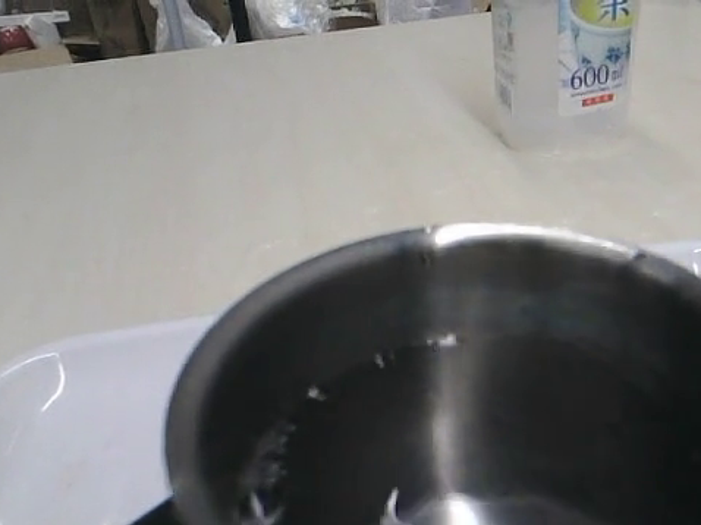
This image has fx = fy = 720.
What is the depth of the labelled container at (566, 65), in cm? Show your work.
Actual size: about 6.7 cm
Edge pixels: (494, 74), (629, 74)
Size in pixels = 629 - 494 = 135 px
Distance from the camera = focal length * actual size / size in pixels = 720 * 6.7 / 135 = 35.7 cm
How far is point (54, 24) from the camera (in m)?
3.319
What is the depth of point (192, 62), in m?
0.548
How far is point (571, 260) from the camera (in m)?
0.120
